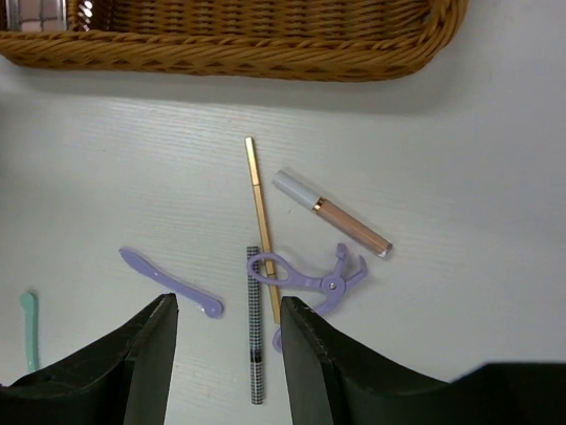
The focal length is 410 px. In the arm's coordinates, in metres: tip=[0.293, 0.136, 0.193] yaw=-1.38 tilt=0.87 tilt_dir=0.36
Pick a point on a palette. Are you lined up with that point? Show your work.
Palette: at (31, 14)
Spot straight below the gripper: (278, 271)
Error right in the image ≈ -0.207 m
Error up in the image ≈ 0.222 m
Image right, in the arm's axes = (cos(yaw), sin(yaw)) = (cos(-1.38), sin(-1.38)) = (0.190, -0.982)
Image up, in the arm's axes = (-sin(yaw), cos(yaw)) = (0.982, 0.190)
Move = error right · image right + error up · image up = -0.207 · (0.190, -0.982) + 0.222 · (0.982, 0.190) = (0.179, 0.245) m
Goal = tip + move = (0.293, 0.136) + (0.179, 0.245) = (0.472, 0.381) m
Distance to move = √(0.179² + 0.245²) = 0.303 m
Lined up (within 0.02 m)? 0.303 ≥ 0.02, so no
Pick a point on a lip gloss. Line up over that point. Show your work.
Lip gloss: at (289, 185)
Spot straight below the gripper: (278, 271)
Error right in the image ≈ 0.010 m
Error up in the image ≈ 0.068 m
Image right, in the arm's axes = (cos(yaw), sin(yaw)) = (cos(-1.38), sin(-1.38)) = (0.190, -0.982)
Image up, in the arm's axes = (-sin(yaw), cos(yaw)) = (0.982, 0.190)
Move = error right · image right + error up · image up = 0.010 · (0.190, -0.982) + 0.068 · (0.982, 0.190) = (0.069, 0.003) m
Goal = tip + move = (0.293, 0.136) + (0.069, 0.003) = (0.362, 0.139) m
Distance to move = √(0.069² + 0.003²) = 0.069 m
Lined up before moving (within 0.02 m)? 0.069 ≥ 0.02, so no
